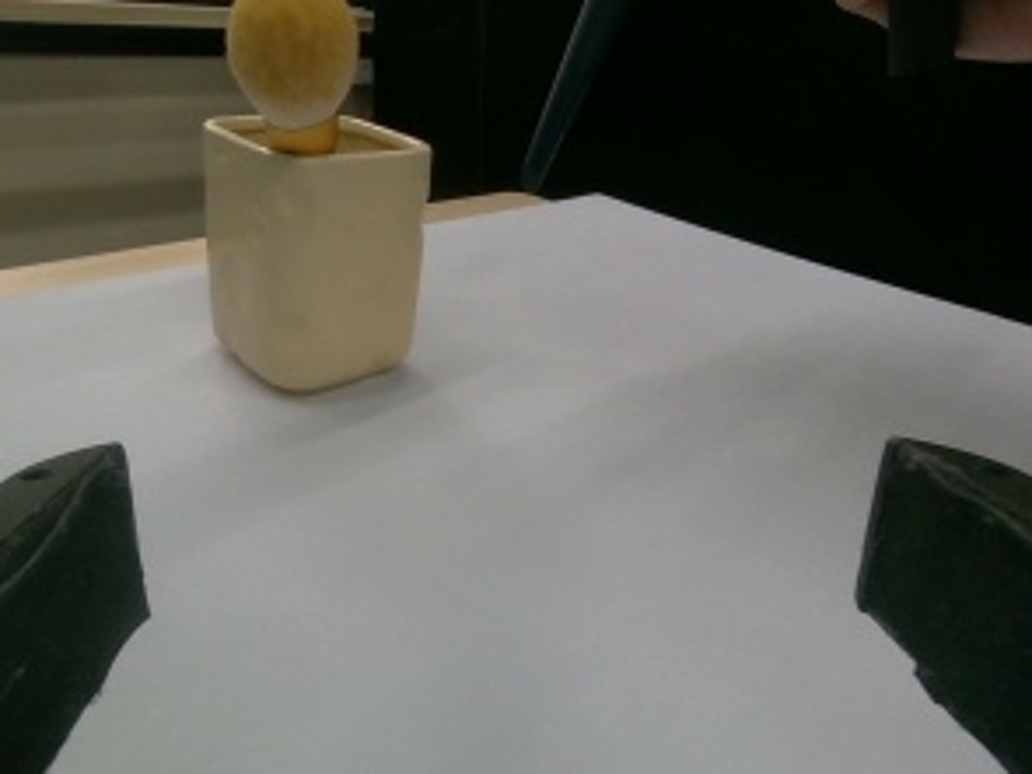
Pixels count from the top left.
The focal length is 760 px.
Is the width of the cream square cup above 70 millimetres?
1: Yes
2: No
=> 1
